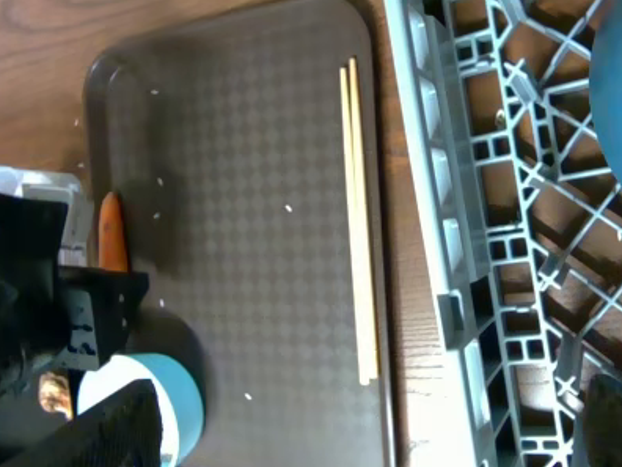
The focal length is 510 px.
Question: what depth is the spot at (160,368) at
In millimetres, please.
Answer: Approx. 458mm.

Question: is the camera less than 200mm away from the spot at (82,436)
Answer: Yes.

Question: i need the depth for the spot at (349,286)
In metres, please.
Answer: Approx. 0.394m.

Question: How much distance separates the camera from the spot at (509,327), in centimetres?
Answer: Approx. 32.9cm.

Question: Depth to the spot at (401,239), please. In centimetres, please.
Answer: Approx. 37.3cm.

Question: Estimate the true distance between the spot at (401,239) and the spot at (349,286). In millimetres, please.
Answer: Approx. 56mm.

